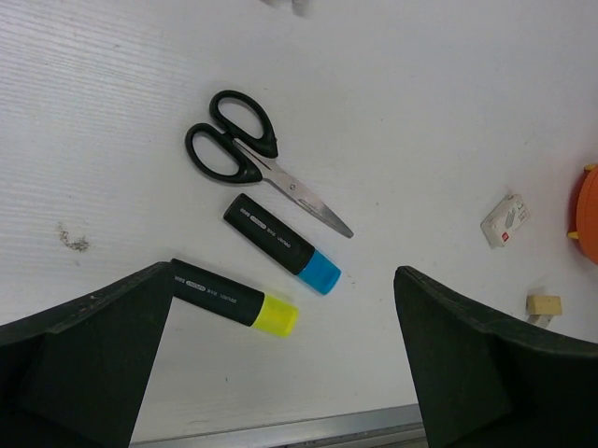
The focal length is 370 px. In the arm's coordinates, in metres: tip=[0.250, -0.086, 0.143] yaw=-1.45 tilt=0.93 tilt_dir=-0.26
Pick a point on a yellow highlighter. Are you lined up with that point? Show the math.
Yellow highlighter: at (210, 291)
Where the gripper would land if it went straight down: (207, 245)
Gap right in the image ≈ -0.001 m
Gap up in the image ≈ -0.032 m
Image right, in the arm's axes = (cos(yaw), sin(yaw)) = (cos(-1.45), sin(-1.45)) = (0.121, -0.993)
Image up, in the arm's axes = (-sin(yaw), cos(yaw)) = (0.993, 0.121)
Move = gap right × image right + gap up × image up = -0.001 × (0.121, -0.993) + (-0.032) × (0.993, 0.121) = (-0.032, -0.003) m
New position = tip + move = (0.250, -0.086) + (-0.032, -0.003) = (0.218, -0.089) m
Distance to move = √((-0.032)² + (-0.003)²) = 0.032 m
Lined up (within 0.02 m)? 0.032 ≥ 0.02, so no
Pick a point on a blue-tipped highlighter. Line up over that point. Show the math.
Blue-tipped highlighter: at (246, 215)
Where the gripper would land if it went straight down: (207, 245)
Gap right in the image ≈ 0.025 m
Gap up in the image ≈ 0.022 m
Image right, in the arm's axes = (cos(yaw), sin(yaw)) = (cos(-1.45), sin(-1.45)) = (0.121, -0.993)
Image up, in the arm's axes = (-sin(yaw), cos(yaw)) = (0.993, 0.121)
Move = gap right × image right + gap up × image up = 0.025 × (0.121, -0.993) + 0.022 × (0.993, 0.121) = (0.025, -0.022) m
New position = tip + move = (0.250, -0.086) + (0.025, -0.022) = (0.275, -0.108) m
Distance to move = √(0.025² + (-0.022)²) = 0.033 m
Lined up already (within 0.02 m)? 0.033 ≥ 0.02, so no
